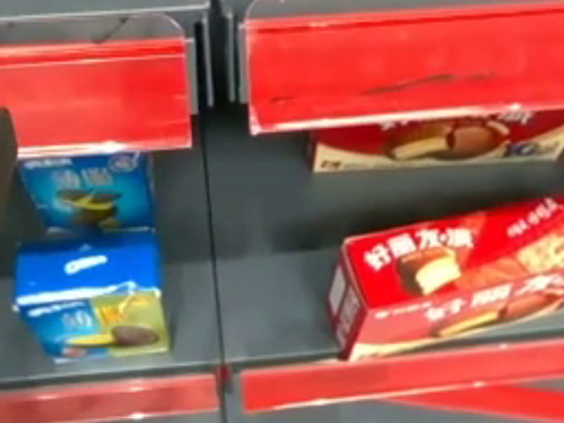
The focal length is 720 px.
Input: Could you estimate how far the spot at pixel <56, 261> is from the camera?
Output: 46.8 centimeters.
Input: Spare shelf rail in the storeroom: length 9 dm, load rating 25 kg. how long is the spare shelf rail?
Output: 9 dm
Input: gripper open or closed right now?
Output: can't tell, not enough of it in view
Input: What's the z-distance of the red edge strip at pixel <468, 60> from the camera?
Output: 24.0 centimeters.
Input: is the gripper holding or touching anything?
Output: nothing that I can see
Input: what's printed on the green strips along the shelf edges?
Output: The strips along the shelf edges are red, not green, and no print is readable on them.
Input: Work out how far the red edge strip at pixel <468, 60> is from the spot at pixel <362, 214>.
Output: 40.2 centimeters.
